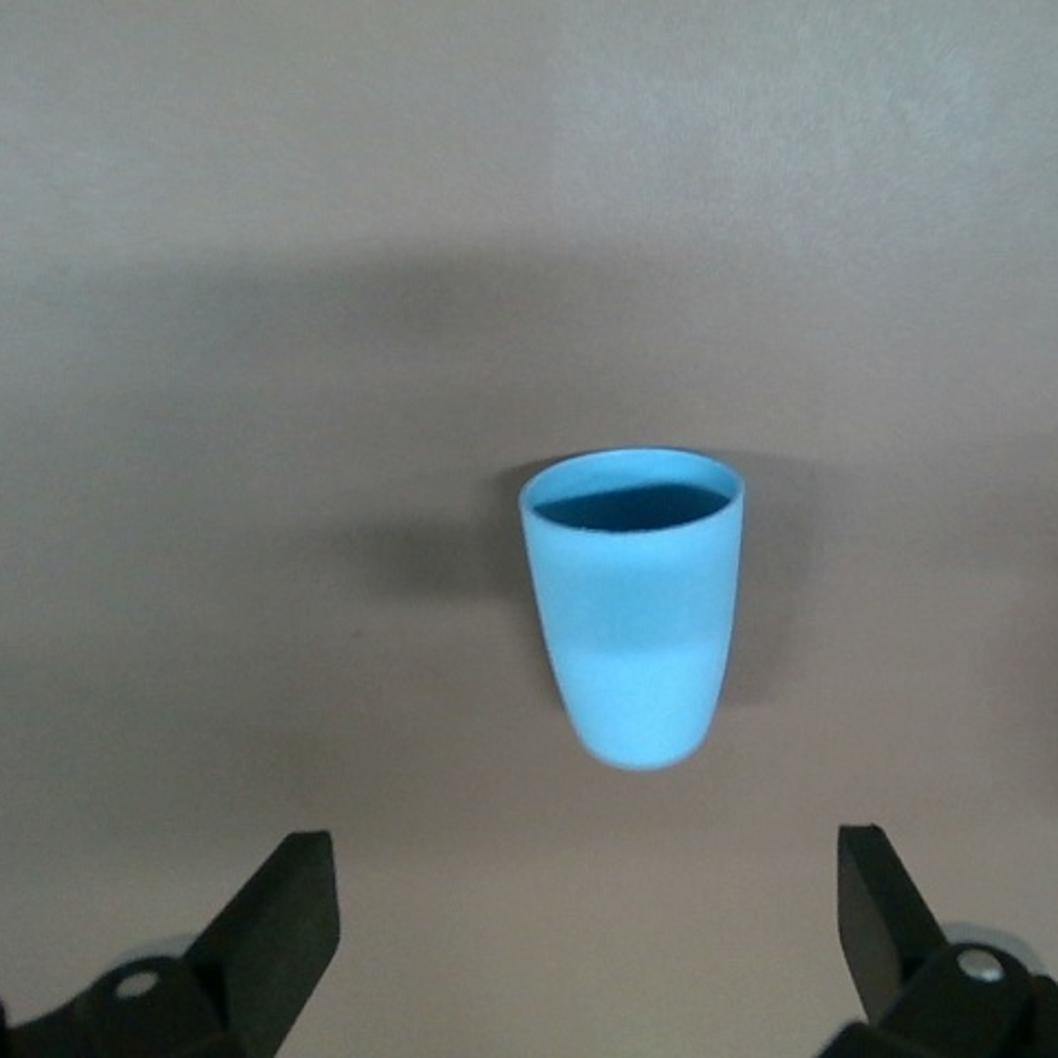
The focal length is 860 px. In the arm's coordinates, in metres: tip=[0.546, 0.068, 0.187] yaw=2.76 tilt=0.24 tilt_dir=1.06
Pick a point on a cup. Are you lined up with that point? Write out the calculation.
Cup: pixel (631, 651)
Where the gripper would land: (618, 589)
Offset right in the image: about 0.004 m
Offset up in the image: about -0.024 m
Image right, in the arm's axes = (cos(yaw), sin(yaw)) = (cos(2.76), sin(2.76)) = (-0.928, 0.372)
Image up, in the arm's axes = (-sin(yaw), cos(yaw)) = (-0.372, -0.928)
Move = offset right * image right + offset up * image up = 0.004 * (-0.928, 0.372) + (-0.024) * (-0.372, -0.928) = (0.005, 0.024) m
Target = tip + move = (0.546, 0.068) + (0.005, 0.024) = (0.551, 0.092) m
Distance to move = sqrt(0.005^2 + 0.024^2) = 0.025 m
Lined up (within 0.02 m)? 0.025 >= 0.02, so no
